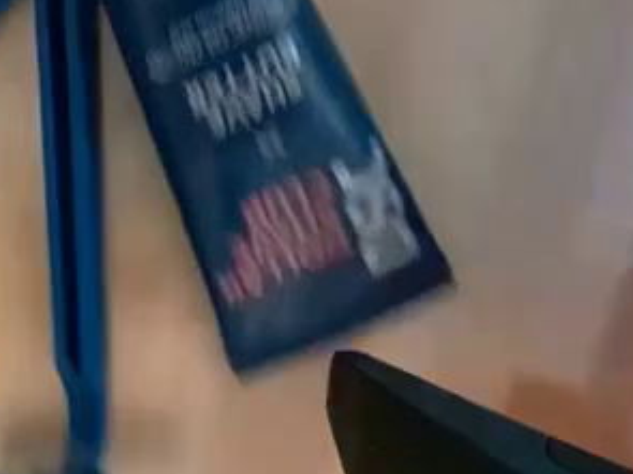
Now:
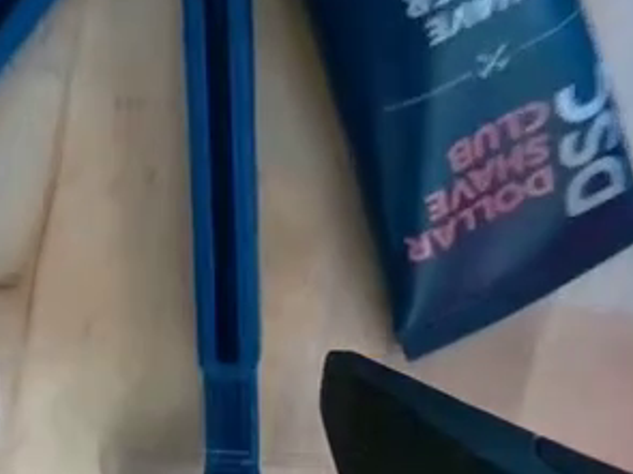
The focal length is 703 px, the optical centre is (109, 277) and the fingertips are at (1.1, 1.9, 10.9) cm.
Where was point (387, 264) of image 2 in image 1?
[215, 303]
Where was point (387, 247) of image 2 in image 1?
[212, 287]
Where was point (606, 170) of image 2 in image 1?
[397, 233]
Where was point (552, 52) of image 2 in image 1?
[324, 129]
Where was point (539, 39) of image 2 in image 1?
[310, 119]
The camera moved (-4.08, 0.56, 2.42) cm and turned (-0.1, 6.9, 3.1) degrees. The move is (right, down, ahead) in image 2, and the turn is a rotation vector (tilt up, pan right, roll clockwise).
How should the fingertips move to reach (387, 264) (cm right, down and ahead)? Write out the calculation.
Match in image 1: (215, 303)
Lens distortion: small
Without the rotation = (215, 303) rotated by (0.1, -6.9, -3.1) degrees = (131, 298)
Shift in x = 131 - 387 = -256 px
Pixels from centre = 131 - 109 = 22 px
Depth = (focal length * move right - pixels from centre * move ahead) / shift = (703 * (-4.08) - 22 * 2.42) / (-256) = (-2868.24 - 53.24) / (-256) = -2921.48 / (-256) = 11.4 cm
Right of the camera = (x - centre x) * depth / focal length = (387 - 109) * 11.4 / 703 = 4.5 cm
Down from the camera = (y - centre y) * depth / focal length = (264 - 277) * 11.4 / 703 = -0.2 cm
Offset = (right, down, depth) - fingertips = (4.5, -0.2, 11.4) - (1.1, 1.9, 10.9) = (3.4, -2.1, 0.5) cm
Between the fingers? maybe
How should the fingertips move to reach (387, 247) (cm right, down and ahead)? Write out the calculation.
Match in image 1: (212, 287)
Lens distortion: small
Without the rotation = (212, 287) rotated by (0.1, -6.9, -3.1) degrees = (127, 282)
Shift in x = 127 - 387 = -260 px
Pixels from centre = 127 - 109 = 18 px
Depth = (focal length * move right - pixels from centre * move ahead) / shift = (703 * (-4.08) - 18 * 2.42) / (-260) = (-2868.24 - 43.56) / (-260) = -2911.8 / (-260) = 11.2 cm
Right of the camera = (x - centre x) * depth / focal length = (387 - 109) * 11.2 / 703 = 4.4 cm
Down from the camera = (y - centre y) * depth / focal length = (247 - 277) * 11.2 / 703 = -0.5 cm
Offset = (right, down, depth) - fingertips = (4.4, -0.5, 11.2) - (1.1, 1.9, 10.9) = (3.3, -2.4, 0.3) cm
Between the fingers? no
